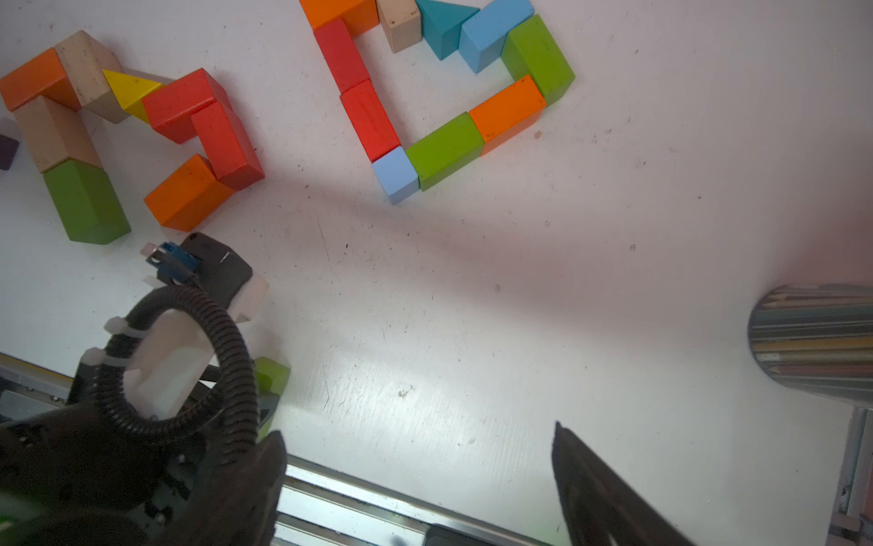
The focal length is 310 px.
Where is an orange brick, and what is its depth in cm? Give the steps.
Location: (187, 191)
Endpoints: (158, 222), (214, 174)
Size in pixels = sqrt((214 - 158)^2 + (222 - 174)^2) = 74 px
Physical size ≈ 6.1 cm
Distance = focal length * physical size / size in pixels = 310 * 6.1 / 74 = 25.6 cm
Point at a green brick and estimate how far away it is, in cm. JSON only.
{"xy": [84, 203], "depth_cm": 26.3}
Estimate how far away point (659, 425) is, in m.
0.269
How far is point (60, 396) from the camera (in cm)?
27.9
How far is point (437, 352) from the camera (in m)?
0.276
